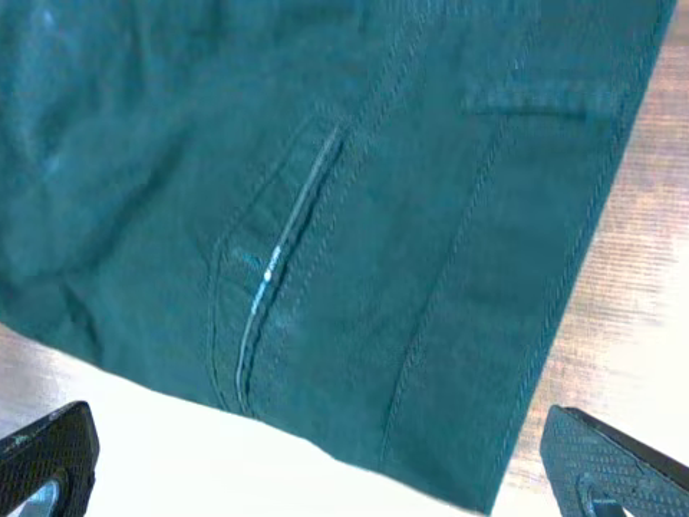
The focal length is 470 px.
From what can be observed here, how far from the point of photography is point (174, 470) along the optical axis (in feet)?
0.774

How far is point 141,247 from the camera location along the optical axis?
20.9cm

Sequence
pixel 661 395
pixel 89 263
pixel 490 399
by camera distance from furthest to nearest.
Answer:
pixel 89 263 > pixel 661 395 > pixel 490 399

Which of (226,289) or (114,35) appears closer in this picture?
(226,289)

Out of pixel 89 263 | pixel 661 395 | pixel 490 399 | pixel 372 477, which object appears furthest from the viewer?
pixel 89 263

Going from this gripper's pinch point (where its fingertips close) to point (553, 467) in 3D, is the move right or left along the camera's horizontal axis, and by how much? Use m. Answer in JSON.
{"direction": "right", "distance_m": 0.045}

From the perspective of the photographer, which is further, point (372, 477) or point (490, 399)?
point (372, 477)

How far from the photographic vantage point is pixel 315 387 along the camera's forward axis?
169mm

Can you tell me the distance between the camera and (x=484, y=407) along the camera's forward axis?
0.145m

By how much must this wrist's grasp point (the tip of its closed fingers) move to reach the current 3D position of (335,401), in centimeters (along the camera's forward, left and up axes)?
(7.1, 0.0, -1.6)

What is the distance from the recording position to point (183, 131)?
0.670ft

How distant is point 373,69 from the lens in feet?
0.568

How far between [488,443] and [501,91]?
0.111m

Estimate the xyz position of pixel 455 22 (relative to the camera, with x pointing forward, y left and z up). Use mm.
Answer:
(165, -39, 84)

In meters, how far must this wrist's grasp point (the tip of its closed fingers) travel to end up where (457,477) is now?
0.074

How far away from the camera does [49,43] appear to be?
0.227 meters

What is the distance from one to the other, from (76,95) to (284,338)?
16.4cm

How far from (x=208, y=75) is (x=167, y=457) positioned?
0.623ft

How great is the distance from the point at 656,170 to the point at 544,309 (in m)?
0.078

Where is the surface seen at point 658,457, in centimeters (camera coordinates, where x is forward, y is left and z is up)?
(7.1, -4.7, -3.0)

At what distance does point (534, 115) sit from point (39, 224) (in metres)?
0.235

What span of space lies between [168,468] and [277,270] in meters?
0.136

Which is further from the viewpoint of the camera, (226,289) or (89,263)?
(89,263)

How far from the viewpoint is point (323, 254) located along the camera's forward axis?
0.560 ft

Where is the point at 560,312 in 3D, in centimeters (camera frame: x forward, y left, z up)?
(13.8, -6.3, -1.6)

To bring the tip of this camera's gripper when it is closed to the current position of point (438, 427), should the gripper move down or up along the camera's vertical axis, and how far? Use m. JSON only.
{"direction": "down", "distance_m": 0.019}

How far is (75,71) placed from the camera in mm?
223
